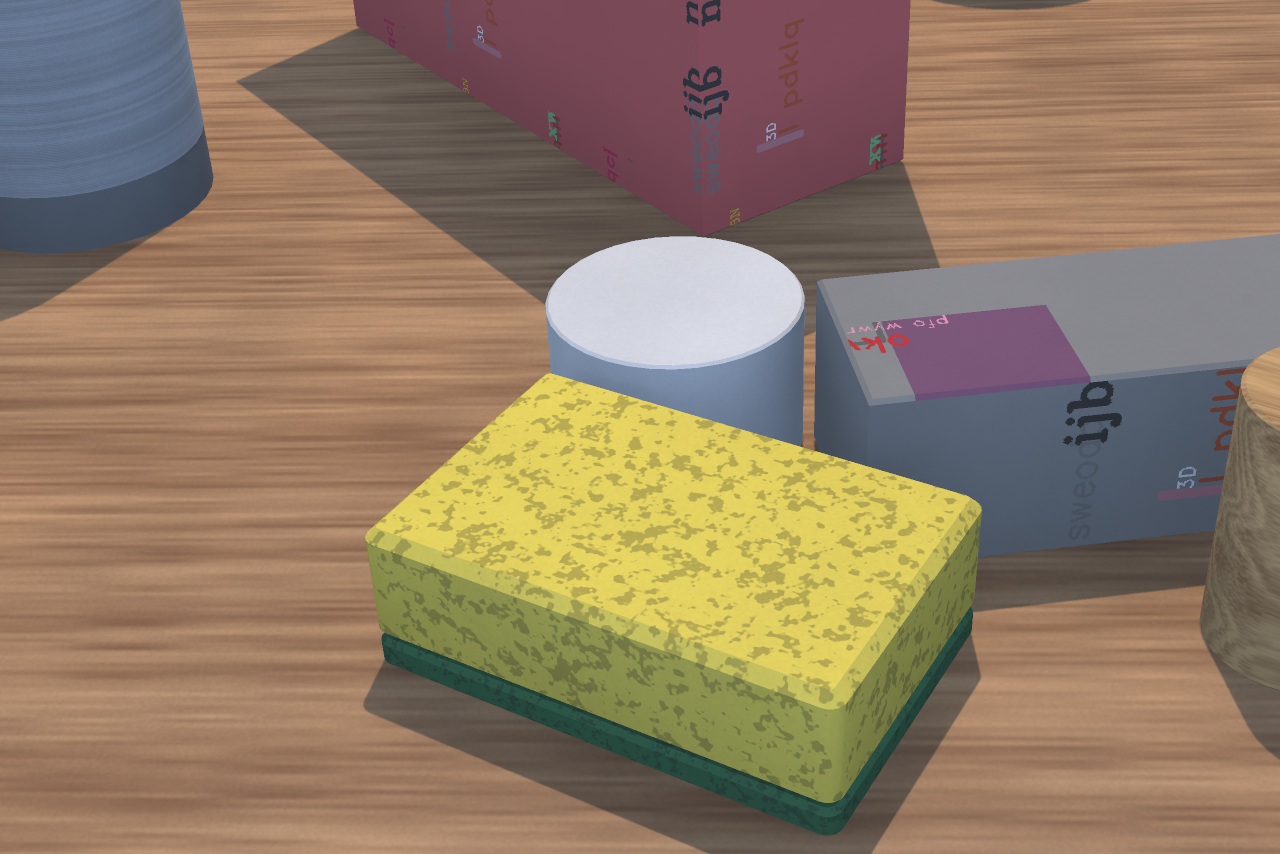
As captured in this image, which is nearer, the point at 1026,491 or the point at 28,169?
the point at 1026,491

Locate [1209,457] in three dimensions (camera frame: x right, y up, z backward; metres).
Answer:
(0.101, -0.005, -0.321)

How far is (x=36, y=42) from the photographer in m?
0.409

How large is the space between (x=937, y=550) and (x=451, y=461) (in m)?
0.084

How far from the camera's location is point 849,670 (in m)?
0.262

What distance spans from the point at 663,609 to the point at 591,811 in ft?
0.112

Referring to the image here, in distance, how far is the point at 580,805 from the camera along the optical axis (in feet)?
0.924

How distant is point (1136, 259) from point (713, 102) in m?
0.114

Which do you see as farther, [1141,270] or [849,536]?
[1141,270]

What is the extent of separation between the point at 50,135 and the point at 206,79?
0.107 meters

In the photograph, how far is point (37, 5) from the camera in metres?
0.405

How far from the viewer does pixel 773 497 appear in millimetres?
297

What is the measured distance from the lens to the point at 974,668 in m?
0.304

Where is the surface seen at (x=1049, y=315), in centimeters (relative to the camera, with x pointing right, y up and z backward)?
(7.4, 2.0, -32.5)

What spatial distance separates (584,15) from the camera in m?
0.439

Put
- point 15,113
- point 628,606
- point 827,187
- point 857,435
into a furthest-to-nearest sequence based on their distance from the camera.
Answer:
1. point 827,187
2. point 15,113
3. point 857,435
4. point 628,606

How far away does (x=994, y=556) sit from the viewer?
328 mm
